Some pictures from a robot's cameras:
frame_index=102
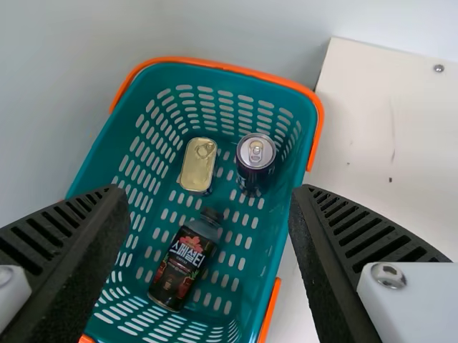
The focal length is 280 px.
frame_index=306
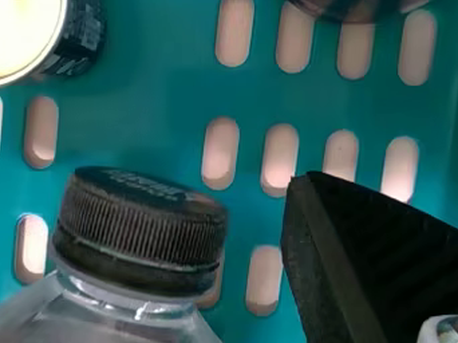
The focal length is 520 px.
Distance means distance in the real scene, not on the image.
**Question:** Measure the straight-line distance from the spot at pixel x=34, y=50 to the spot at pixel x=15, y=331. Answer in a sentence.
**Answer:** Going straight from the spot at pixel x=34, y=50 to the spot at pixel x=15, y=331 covers 6.0 centimeters.

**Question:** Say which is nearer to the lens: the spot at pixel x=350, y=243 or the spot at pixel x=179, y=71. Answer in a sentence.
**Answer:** Of the spot at pixel x=350, y=243 and the spot at pixel x=179, y=71, the one in front from the camera's view is the spot at pixel x=350, y=243.

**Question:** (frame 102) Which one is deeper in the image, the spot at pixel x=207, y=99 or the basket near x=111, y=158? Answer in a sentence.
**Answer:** Out of the basket near x=111, y=158 and the spot at pixel x=207, y=99, the one further from the camera is the spot at pixel x=207, y=99.

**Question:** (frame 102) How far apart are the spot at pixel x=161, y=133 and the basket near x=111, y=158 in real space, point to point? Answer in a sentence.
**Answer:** The segment joining the spot at pixel x=161, y=133 and the basket near x=111, y=158 has a length of 12.0 centimeters.

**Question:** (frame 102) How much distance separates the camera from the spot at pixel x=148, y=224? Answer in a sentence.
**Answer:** From the lens, the spot at pixel x=148, y=224 is about 50.4 centimeters away.

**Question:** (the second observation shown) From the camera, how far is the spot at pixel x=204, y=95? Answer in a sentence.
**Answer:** The distance from the camera to the spot at pixel x=204, y=95 comes out to 15.7 centimeters.

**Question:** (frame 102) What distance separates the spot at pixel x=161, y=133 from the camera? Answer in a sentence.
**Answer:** The camera is separated from the spot at pixel x=161, y=133 by 47.5 centimeters.

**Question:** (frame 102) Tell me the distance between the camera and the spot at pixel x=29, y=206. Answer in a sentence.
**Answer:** The camera is separated from the spot at pixel x=29, y=206 by 41.9 centimeters.

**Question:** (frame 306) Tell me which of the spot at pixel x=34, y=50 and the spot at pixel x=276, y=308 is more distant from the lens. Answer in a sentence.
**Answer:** Given the spot at pixel x=34, y=50 and the spot at pixel x=276, y=308, the farther one from the lens is the spot at pixel x=276, y=308.

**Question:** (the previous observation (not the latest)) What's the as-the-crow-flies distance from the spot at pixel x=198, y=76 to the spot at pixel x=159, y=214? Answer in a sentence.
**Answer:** Going straight from the spot at pixel x=198, y=76 to the spot at pixel x=159, y=214 covers 26.2 centimeters.

